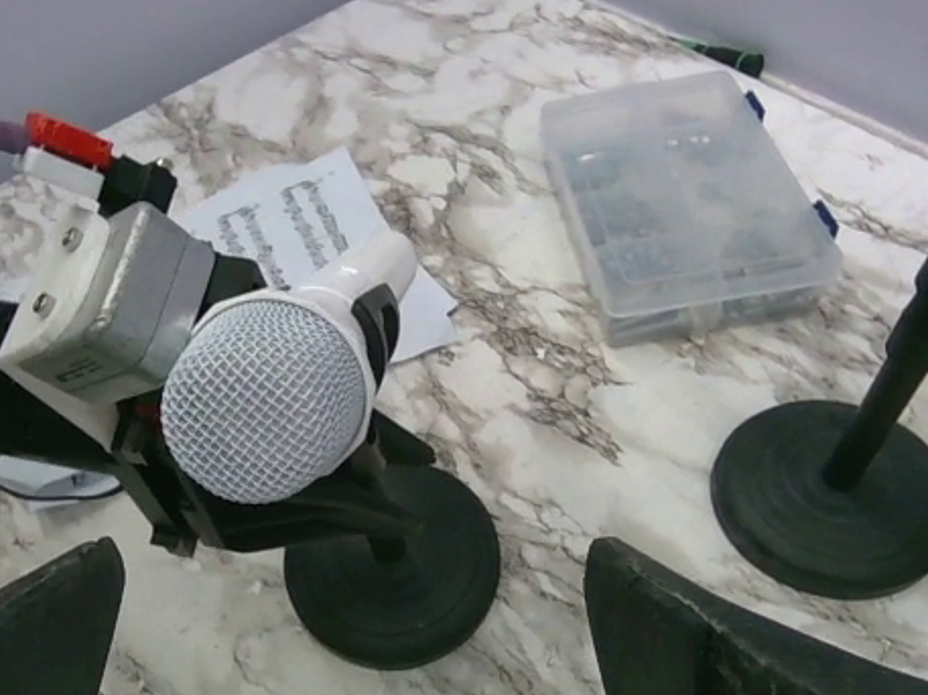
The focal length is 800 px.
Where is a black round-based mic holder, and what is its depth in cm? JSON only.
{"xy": [388, 610], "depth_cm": 39.7}
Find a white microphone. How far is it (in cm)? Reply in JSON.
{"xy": [267, 401], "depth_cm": 17.7}
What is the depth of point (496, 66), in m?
0.670
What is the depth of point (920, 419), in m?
0.427
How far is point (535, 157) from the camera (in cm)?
59.6
